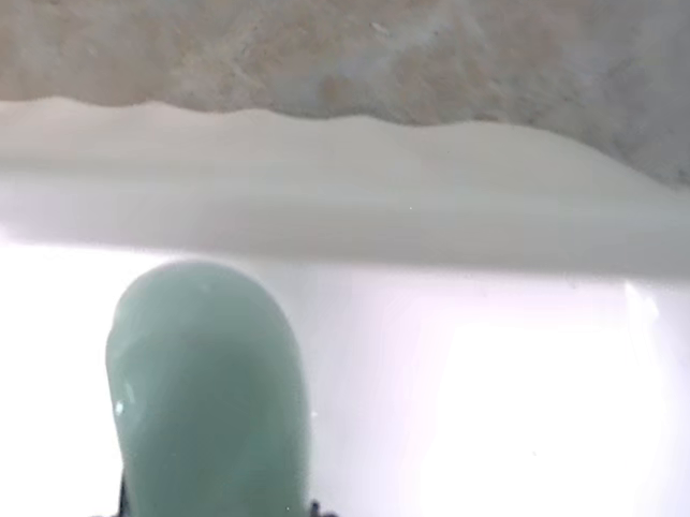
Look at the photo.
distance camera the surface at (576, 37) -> 11.8 centimeters.
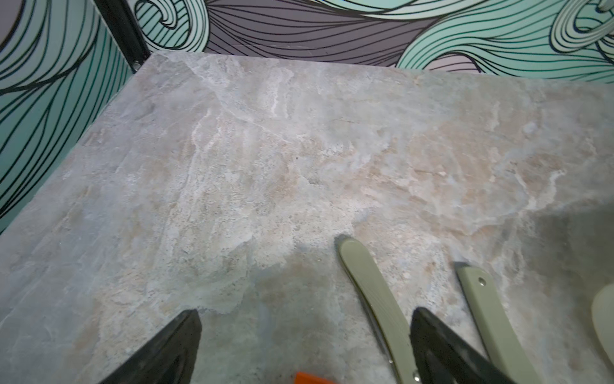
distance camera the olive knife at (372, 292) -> 15.2 centimeters.
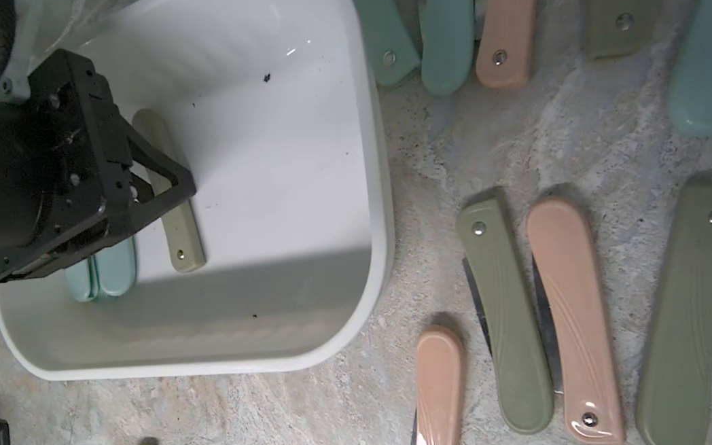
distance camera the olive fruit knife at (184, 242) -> 26.4 centimeters.
